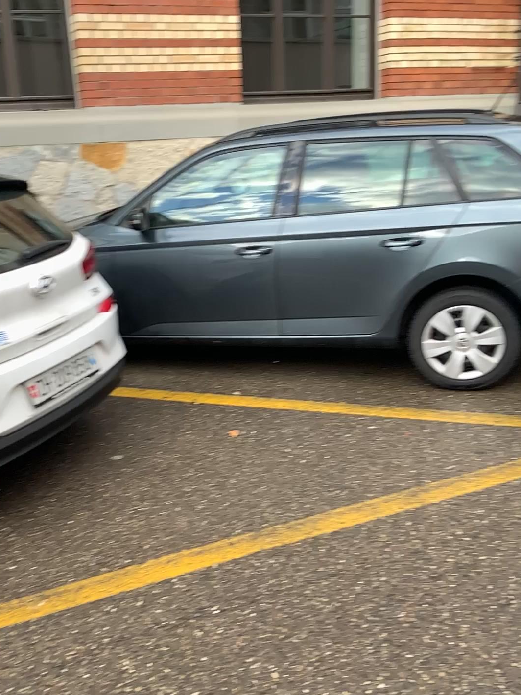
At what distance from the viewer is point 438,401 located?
423cm

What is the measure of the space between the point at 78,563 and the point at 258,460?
1.08m

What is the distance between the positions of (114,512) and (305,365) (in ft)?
6.34

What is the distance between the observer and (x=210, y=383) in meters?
4.68

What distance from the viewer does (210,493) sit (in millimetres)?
3374

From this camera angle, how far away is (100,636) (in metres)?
2.44

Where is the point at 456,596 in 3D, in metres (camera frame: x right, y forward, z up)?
(0.65, 2.57, -0.82)

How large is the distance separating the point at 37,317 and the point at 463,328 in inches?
90.6

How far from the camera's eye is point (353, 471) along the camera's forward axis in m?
3.51

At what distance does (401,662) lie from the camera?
2.28 m

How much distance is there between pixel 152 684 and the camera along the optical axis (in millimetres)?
2222

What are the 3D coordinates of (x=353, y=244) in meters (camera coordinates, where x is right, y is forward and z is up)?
(0.52, 4.43, 0.58)

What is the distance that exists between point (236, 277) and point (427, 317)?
1.11 metres

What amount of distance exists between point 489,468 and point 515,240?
1.37m

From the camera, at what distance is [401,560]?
2802mm

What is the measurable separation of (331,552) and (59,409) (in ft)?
4.36

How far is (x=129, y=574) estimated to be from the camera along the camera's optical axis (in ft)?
9.11

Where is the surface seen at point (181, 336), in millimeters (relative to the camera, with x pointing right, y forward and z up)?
(-495, 4861, 71)
